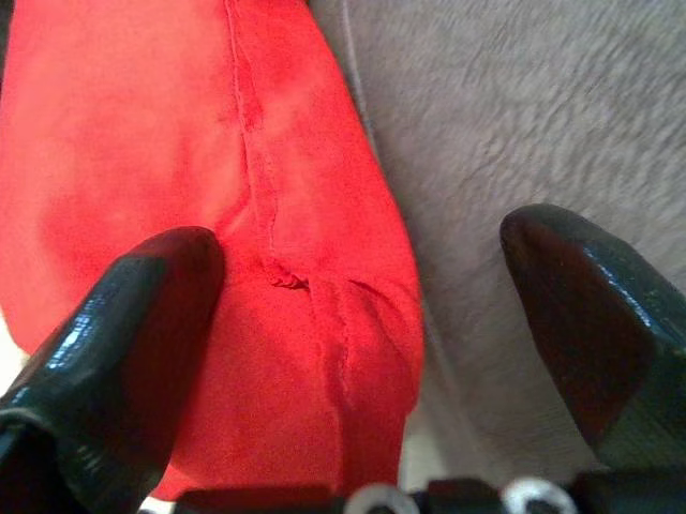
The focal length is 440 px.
Prompt: Camera-wise, the spot at [159, 283] or the spot at [351, 245], which is closer?
Response: The closer one is the spot at [159, 283].

Prompt: Which lies at the greater depth: the spot at [553, 133] or the spot at [179, 387]?
Response: That's the spot at [553, 133].

Prompt: the depth at the spot at [228, 198]? Use millimeters.
Response: Somewhere near 114 millimetres.

Prompt: I'm wondering how far the spot at [228, 198] is from the spot at [174, 217]. Use millimeters.
Response: That's roughly 16 millimetres.

Prompt: Checking: how far is the spot at [179, 387] from the spot at [351, 245]? Use millimeters.
Response: ~47 millimetres

Prompt: Give me the depth of the spot at [174, 217]. Use millimeters.
Response: I'd estimate 115 millimetres.

